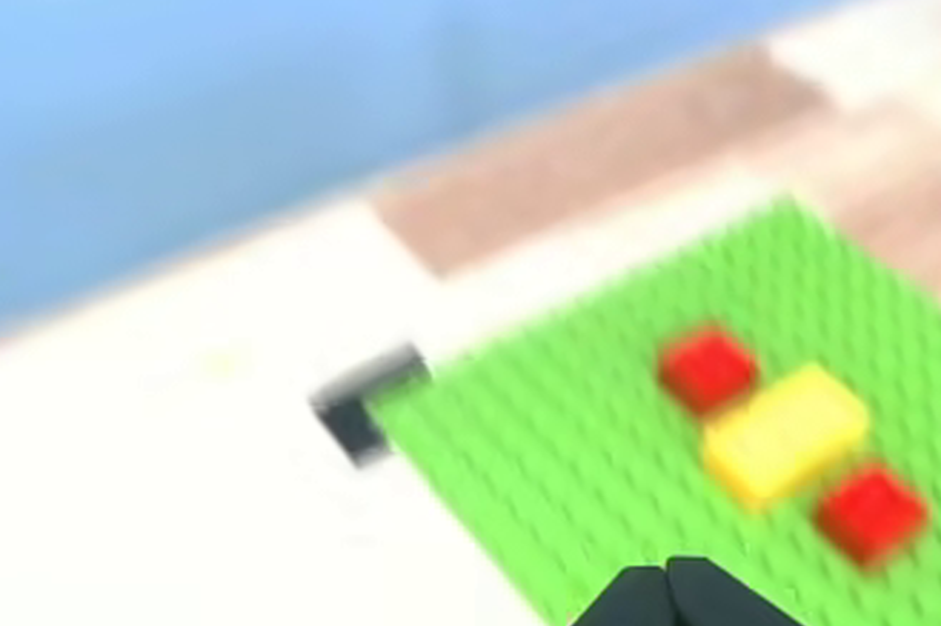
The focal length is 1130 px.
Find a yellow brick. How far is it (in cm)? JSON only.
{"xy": [805, 421], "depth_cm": 46.1}
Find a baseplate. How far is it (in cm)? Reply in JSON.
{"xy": [550, 435], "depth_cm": 47.9}
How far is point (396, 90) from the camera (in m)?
1.213
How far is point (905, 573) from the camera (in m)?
0.429
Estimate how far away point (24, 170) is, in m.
1.019
